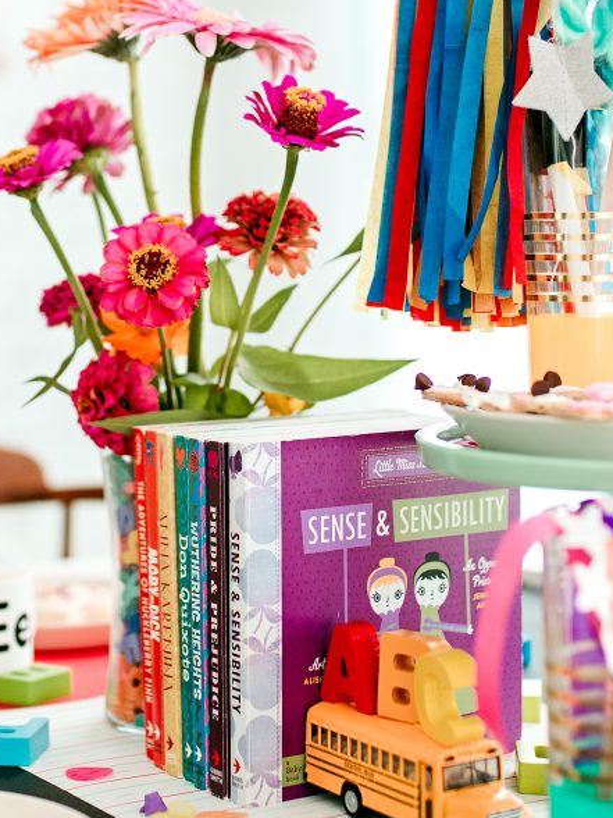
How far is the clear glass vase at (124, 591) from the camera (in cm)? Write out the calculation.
Edge pixels: (121, 456), (124, 727)
Physical span ≈ 17.8 cm
Span in pixels = √((124 − 121)² + (727 − 456)²) = 271 px
Focal length ≈ 1420 px
Depth = focal length × physical span ÷ span in pixels = 1420 × 17.8 ÷ 271 = 93.3 cm
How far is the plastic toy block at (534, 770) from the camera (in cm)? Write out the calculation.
Edge pixels: (536, 744), (536, 796)
Physical span ≈ 2.9 cm
Span in pixels = 796 − 744 = 52 px
Depth = focal length × physical span ÷ span in pixels = 1420 × 2.9 ÷ 52 = 79.2 cm
